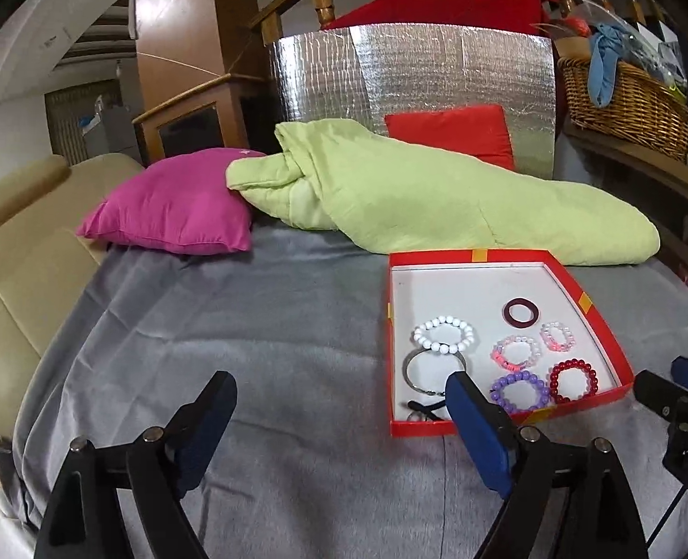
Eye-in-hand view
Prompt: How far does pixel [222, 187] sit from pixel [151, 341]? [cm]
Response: around 31.4 cm

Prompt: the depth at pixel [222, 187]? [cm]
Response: around 50.9 cm

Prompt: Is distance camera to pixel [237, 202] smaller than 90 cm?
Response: yes

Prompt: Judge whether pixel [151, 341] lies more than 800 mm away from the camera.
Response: no

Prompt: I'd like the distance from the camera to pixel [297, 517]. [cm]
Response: around 16.6 cm

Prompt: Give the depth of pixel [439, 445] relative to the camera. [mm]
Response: around 207 mm

